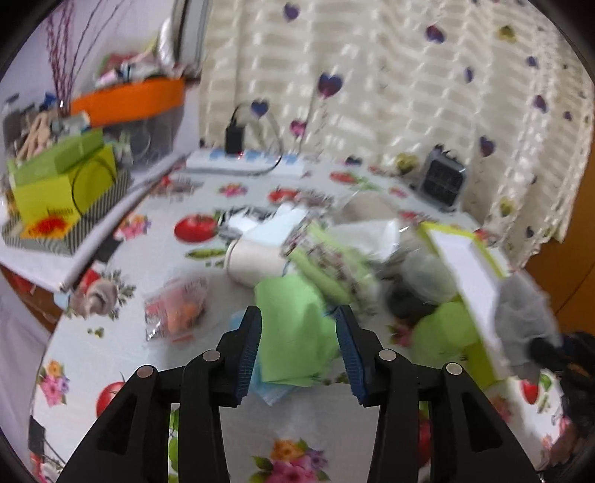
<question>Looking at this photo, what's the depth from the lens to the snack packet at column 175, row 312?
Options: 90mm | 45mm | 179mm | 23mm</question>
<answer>179mm</answer>
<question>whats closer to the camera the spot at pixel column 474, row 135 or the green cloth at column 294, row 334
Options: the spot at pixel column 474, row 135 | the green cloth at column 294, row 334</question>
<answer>the green cloth at column 294, row 334</answer>
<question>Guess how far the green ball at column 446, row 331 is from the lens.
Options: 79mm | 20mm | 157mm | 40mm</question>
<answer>157mm</answer>
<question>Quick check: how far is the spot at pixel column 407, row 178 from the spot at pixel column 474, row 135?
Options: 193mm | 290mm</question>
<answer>290mm</answer>
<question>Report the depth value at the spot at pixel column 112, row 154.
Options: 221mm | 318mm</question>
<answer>318mm</answer>
